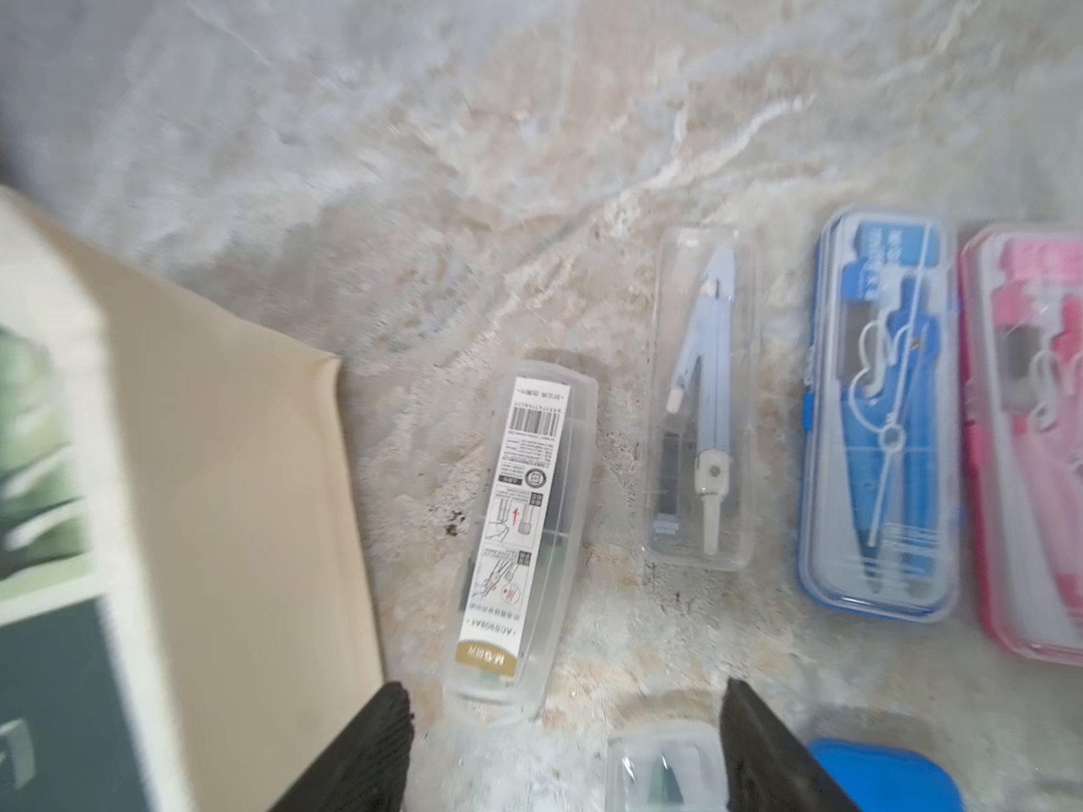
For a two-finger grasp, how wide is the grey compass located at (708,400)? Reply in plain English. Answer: My estimate is 44 mm.
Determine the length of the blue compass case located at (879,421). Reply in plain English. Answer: About 155 mm.
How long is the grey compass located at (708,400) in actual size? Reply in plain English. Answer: That's around 148 mm.
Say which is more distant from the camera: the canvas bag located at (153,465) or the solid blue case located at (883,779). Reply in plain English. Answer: The solid blue case sits farther back.
